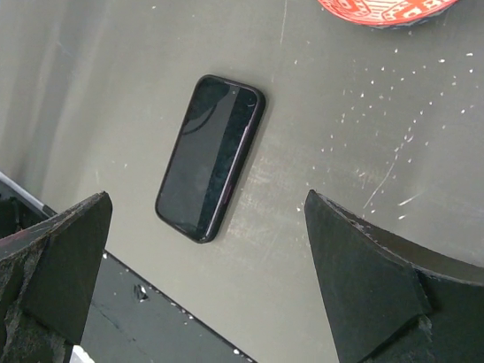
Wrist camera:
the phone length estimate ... 15 cm
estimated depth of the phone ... 32 cm
